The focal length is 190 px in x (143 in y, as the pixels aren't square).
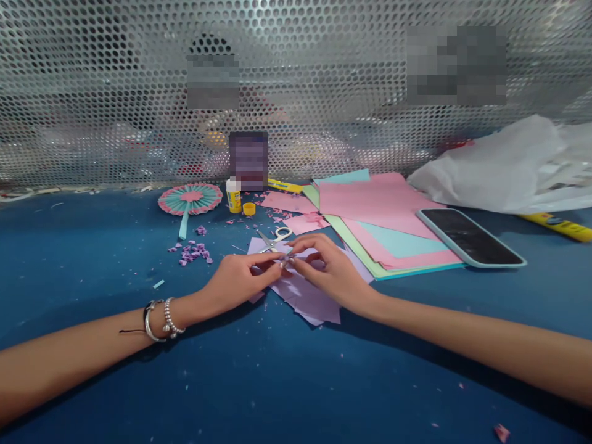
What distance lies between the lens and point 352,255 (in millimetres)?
346

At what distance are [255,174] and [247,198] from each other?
7.3 centimetres

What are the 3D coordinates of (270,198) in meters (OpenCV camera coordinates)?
(-0.060, -0.072, 0.445)

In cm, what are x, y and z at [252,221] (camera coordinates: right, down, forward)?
(-8.6, -0.2, 37.7)

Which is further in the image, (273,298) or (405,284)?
(405,284)

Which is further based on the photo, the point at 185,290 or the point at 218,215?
the point at 218,215

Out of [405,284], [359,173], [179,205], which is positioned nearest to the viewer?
[405,284]

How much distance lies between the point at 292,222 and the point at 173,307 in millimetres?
268

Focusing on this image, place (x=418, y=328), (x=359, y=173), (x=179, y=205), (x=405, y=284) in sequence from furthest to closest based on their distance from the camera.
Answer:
(x=359, y=173) → (x=179, y=205) → (x=405, y=284) → (x=418, y=328)

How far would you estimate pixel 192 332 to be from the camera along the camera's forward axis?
0.206 metres

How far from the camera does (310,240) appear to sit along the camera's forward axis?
26.1 cm

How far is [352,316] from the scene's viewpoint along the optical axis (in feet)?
0.854

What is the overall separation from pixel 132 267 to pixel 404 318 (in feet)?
1.188

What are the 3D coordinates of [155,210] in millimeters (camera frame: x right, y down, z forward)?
(-303, -34, 362)

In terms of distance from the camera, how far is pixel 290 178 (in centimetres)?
51.3

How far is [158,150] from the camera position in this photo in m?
0.521

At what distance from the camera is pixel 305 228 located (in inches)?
14.95

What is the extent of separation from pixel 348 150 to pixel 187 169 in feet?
1.663

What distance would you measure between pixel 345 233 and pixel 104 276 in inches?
16.14

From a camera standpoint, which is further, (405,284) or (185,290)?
(405,284)

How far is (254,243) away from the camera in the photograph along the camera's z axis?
1.088ft

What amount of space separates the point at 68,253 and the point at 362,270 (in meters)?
0.489

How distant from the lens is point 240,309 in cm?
24.0
